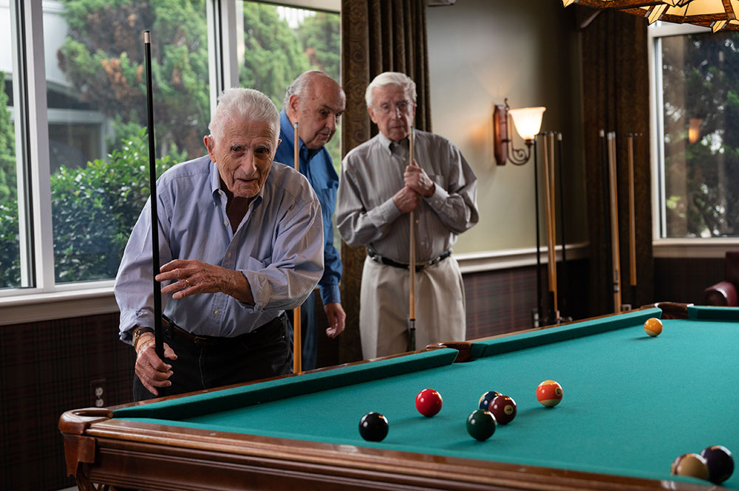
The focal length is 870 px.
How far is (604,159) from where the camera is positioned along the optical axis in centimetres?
570

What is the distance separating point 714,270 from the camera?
6.07 m

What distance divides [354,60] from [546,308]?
257 cm

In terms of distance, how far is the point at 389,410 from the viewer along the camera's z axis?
176 cm

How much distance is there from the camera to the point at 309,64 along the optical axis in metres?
4.61

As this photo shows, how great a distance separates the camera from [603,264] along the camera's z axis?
635cm

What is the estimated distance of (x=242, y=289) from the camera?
2117 millimetres

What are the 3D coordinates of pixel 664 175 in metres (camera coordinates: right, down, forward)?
(2.17, -0.52, 6.42)

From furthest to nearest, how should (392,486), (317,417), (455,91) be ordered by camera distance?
(455,91), (317,417), (392,486)

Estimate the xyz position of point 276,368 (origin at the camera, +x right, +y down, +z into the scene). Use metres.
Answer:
(-0.26, 0.34, 2.45)

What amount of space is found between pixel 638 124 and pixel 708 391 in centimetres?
457

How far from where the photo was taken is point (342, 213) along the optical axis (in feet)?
12.3

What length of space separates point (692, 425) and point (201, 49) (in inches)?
124

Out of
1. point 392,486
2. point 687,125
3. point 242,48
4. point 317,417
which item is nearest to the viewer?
point 392,486

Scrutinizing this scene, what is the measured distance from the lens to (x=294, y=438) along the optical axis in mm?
1398

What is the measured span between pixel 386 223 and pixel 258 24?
4.55ft

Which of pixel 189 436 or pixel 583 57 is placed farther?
pixel 583 57

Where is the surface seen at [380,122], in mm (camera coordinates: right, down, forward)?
(50, -534, 3773)

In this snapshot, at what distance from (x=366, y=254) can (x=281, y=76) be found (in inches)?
39.6

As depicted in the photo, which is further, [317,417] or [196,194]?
[196,194]

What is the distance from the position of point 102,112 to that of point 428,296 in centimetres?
162

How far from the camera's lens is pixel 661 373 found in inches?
85.3

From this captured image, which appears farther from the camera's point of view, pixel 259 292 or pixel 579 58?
pixel 579 58
